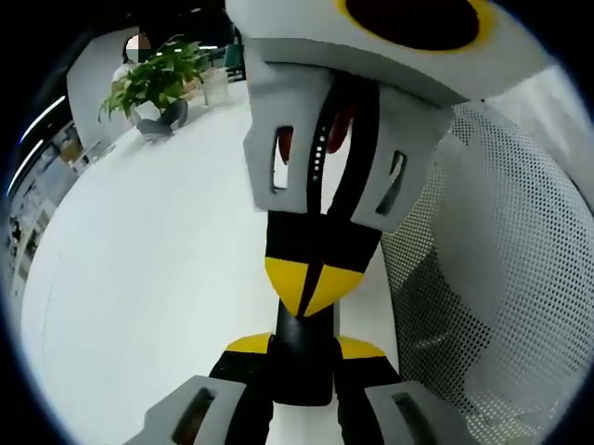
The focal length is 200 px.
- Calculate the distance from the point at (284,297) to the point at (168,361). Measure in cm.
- In the real scene, the point at (284,297) and the point at (168,361) are separated by 12.1 cm, point to point.
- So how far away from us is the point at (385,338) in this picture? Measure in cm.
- The depth of the point at (385,338) is 12.9 cm.
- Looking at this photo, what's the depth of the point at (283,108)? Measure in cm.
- In camera coordinates, the point at (283,108) has a depth of 6.4 cm.
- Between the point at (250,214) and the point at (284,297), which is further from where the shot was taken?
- Checking the point at (284,297) against the point at (250,214), the farther from the camera turns out to be the point at (250,214).
